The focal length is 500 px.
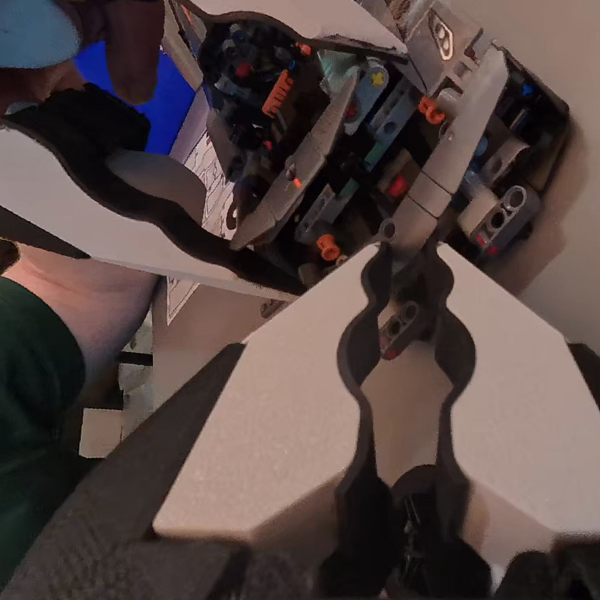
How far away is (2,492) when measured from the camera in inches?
16.66

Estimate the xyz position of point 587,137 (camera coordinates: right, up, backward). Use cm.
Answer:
(8.6, 4.9, -13.3)

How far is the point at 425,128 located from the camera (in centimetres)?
15.0

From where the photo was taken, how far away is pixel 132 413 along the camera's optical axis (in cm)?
274.7

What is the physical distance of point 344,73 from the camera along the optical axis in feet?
0.505

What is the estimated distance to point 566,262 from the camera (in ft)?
0.432

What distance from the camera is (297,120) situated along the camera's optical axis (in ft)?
0.664

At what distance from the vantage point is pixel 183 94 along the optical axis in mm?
536

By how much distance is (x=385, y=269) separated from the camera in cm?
12.4

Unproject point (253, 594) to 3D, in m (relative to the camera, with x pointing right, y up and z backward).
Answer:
(-0.004, -0.033, -0.060)

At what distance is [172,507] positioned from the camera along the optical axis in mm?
71
